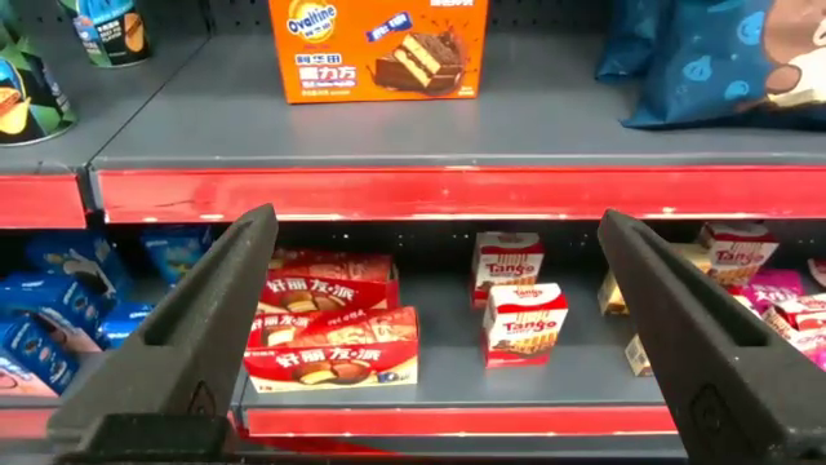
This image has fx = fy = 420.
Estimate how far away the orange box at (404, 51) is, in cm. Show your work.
True size ≈ 17.1 cm
Edge pixels: (278, 51), (483, 51)
Size in the image = 483 - 278 = 205 px
Distance = focal length * true size / size in the image = 420 * 17.1 / 205 = 35.0 cm
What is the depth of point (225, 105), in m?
0.375
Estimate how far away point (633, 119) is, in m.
0.352
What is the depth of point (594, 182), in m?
0.320
